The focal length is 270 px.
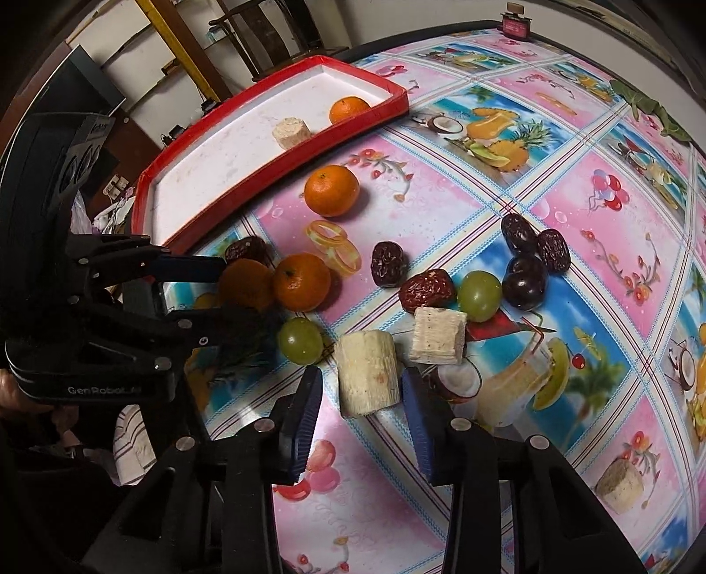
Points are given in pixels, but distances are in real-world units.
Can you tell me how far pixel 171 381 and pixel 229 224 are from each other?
0.163 metres

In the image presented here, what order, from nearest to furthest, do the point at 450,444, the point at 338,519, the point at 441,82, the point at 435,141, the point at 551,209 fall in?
1. the point at 450,444
2. the point at 338,519
3. the point at 551,209
4. the point at 435,141
5. the point at 441,82

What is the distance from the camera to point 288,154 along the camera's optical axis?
0.181 metres

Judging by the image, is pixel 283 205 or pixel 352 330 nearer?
pixel 352 330

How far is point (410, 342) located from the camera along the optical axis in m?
0.142

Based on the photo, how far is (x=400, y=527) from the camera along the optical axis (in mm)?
107

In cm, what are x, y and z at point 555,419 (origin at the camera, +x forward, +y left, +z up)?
(10.8, -10.5, -6.2)

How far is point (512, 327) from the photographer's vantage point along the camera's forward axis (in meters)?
0.131

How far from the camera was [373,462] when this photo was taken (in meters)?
0.124

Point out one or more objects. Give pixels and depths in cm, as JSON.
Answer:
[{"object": "square cane chunk", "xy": [438, 336], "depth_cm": 11.5}, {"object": "red-rimmed white tray", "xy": [230, 146], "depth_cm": 25.0}, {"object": "pale cane chunk", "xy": [366, 373], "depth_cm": 11.2}, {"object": "grape", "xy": [479, 289], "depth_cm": 12.3}]

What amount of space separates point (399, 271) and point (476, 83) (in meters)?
0.268

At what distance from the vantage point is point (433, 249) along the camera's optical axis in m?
0.157

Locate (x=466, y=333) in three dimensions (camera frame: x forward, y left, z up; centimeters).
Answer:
(13.6, -5.6, -1.6)

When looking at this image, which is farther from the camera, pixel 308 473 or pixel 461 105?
pixel 461 105

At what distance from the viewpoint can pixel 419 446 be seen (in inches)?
3.04

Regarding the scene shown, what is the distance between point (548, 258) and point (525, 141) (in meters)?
0.126

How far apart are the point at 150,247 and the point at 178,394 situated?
108 mm

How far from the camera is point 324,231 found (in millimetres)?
180
